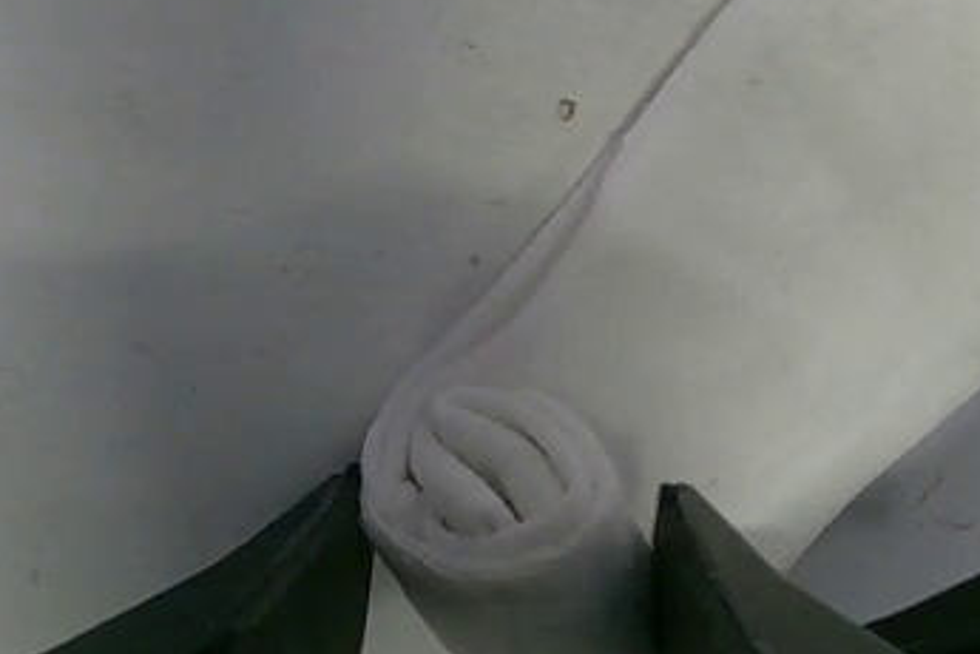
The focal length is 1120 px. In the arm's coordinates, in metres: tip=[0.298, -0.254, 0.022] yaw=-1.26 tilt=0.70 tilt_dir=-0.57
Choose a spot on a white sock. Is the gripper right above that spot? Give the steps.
White sock: pixel (953, 95)
Going straight down, the gripper lands at: (511, 503)
Offset right in the picture ≈ 0.082 m
Offset up in the picture ≈ 0.045 m
Picture right, in the arm's axes = (cos(yaw), sin(yaw)) = (cos(-1.26), sin(-1.26)) = (0.306, -0.952)
Picture up, in the arm's axes = (-sin(yaw), cos(yaw)) = (0.952, 0.306)
Move = offset right × picture right + offset up × picture up = 0.082 × (0.306, -0.952) + 0.045 × (0.952, 0.306) = (0.068, -0.064) m
Goal = tip + move = (0.298, -0.254) + (0.068, -0.064) = (0.366, -0.318) m
Length of the move = √(0.068² + (-0.064)²) = 0.093 m
Lined up (within 0.02 m)? 0.093 ≥ 0.02, so no
